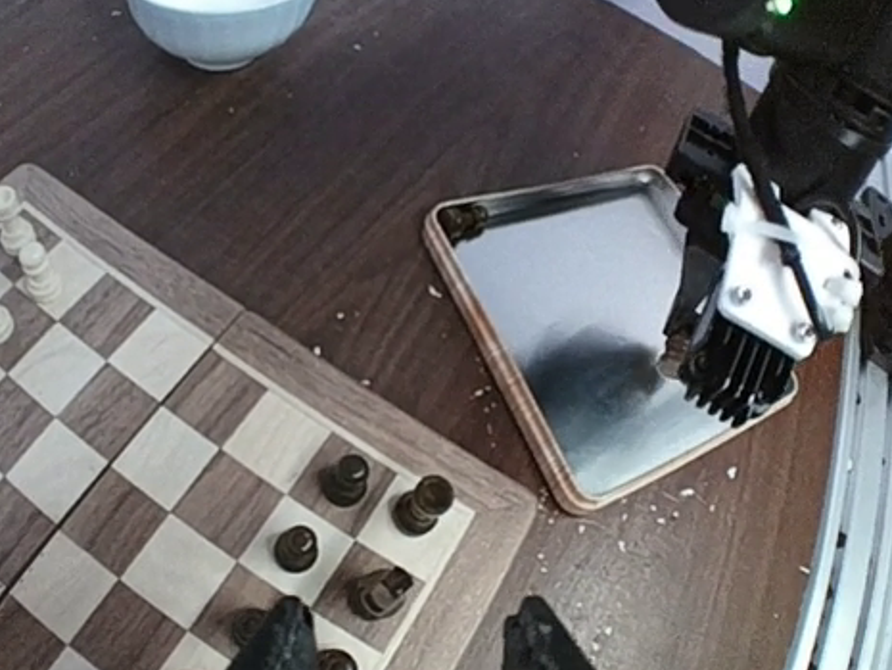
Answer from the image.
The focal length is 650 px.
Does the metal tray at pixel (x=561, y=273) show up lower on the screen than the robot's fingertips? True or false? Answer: false
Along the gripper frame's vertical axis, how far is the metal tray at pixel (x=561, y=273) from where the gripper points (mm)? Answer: 44 mm down
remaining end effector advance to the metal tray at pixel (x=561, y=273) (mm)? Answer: 249 mm
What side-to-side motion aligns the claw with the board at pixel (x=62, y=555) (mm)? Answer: 121 mm left
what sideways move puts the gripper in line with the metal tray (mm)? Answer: 79 mm right
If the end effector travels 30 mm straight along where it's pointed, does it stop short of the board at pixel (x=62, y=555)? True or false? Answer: true
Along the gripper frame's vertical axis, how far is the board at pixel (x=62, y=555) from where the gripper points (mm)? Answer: 76 mm down
